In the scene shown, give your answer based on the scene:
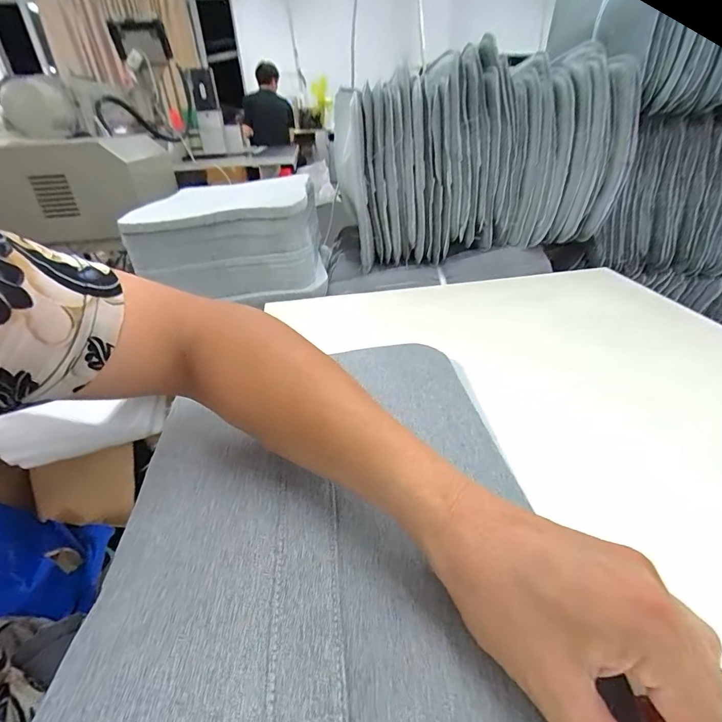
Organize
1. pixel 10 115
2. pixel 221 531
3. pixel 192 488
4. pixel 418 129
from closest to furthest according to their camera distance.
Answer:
pixel 221 531 → pixel 192 488 → pixel 418 129 → pixel 10 115

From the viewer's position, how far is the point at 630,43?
2.185ft

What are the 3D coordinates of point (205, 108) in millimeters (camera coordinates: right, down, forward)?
(-646, -1050, 1688)

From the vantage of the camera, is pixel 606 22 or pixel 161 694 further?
pixel 606 22

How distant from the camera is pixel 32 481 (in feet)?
2.538

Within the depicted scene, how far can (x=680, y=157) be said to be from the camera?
0.645 meters

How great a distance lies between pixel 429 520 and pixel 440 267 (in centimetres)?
56.5

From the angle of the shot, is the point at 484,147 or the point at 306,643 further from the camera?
the point at 484,147

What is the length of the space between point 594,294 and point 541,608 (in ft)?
1.576

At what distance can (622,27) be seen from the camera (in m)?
0.619

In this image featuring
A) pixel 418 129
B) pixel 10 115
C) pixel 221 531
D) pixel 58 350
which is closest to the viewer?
pixel 58 350

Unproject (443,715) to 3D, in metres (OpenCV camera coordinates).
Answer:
(0.034, 0.145, 0.166)

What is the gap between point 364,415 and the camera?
0.225 metres

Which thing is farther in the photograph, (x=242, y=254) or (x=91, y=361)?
(x=242, y=254)

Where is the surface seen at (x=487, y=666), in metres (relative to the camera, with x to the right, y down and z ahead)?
(0.056, 0.135, 0.179)

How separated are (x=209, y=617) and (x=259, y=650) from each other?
3.2cm

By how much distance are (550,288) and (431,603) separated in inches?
19.29

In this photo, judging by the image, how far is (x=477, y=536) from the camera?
0.170 metres

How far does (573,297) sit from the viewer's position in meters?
0.534

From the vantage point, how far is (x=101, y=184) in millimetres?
1010

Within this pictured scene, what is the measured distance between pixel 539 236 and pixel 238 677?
27.00 inches

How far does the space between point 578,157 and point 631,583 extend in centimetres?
62.0

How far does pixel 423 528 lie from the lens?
0.186 metres
